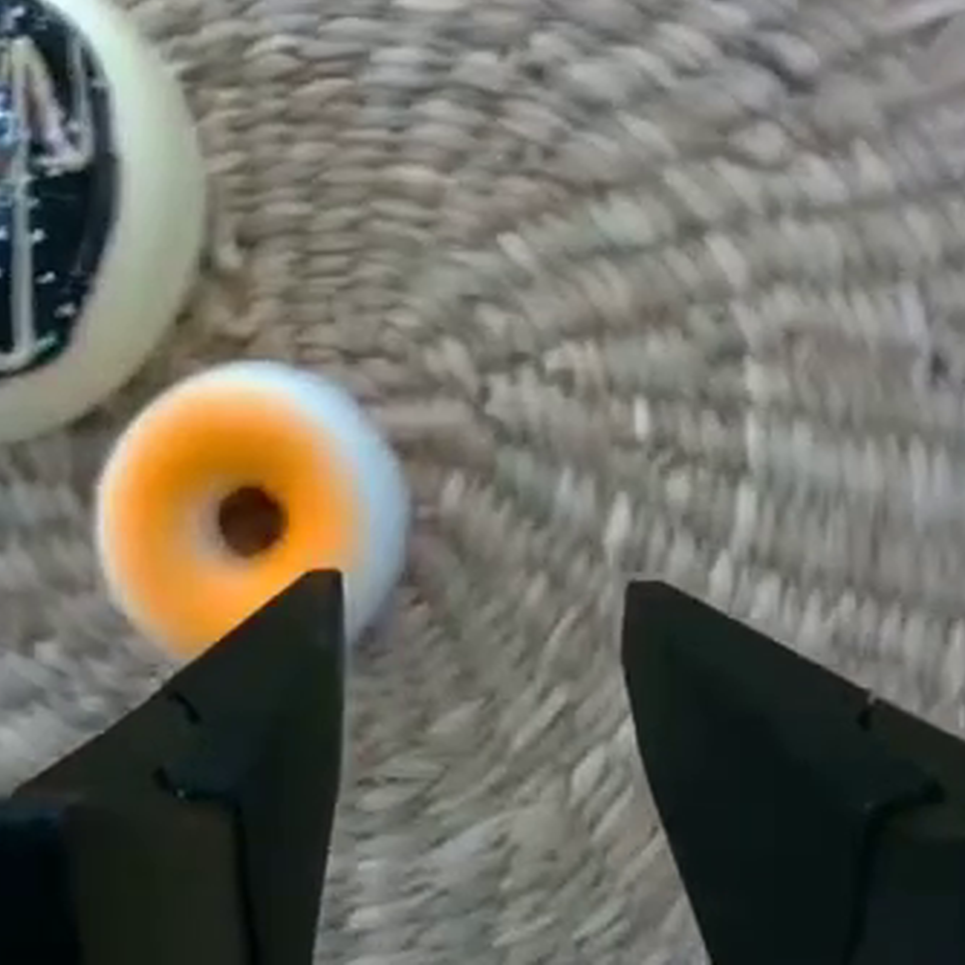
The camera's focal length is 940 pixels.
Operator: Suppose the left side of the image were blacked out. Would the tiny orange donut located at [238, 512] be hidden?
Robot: Yes.
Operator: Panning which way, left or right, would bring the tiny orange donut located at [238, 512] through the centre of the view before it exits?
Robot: Left.
